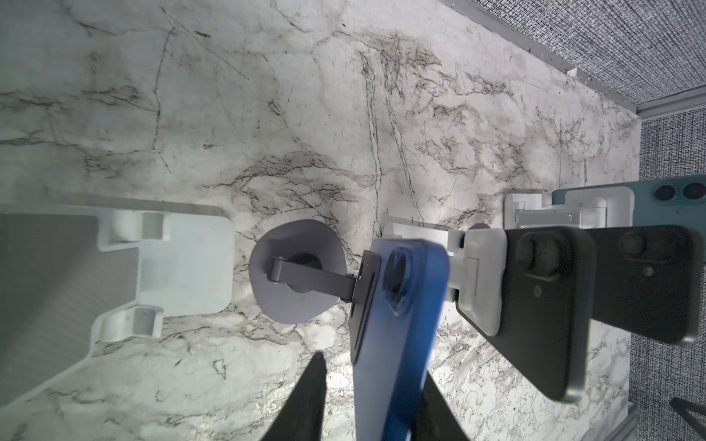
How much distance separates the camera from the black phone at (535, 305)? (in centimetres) Roughly 11.9 cm.
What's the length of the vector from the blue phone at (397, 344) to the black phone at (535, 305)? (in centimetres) Roughly 8.7 cm.
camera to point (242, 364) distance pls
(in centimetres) Roughly 19.7 cm.
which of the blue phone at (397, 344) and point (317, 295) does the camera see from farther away Point (317, 295).
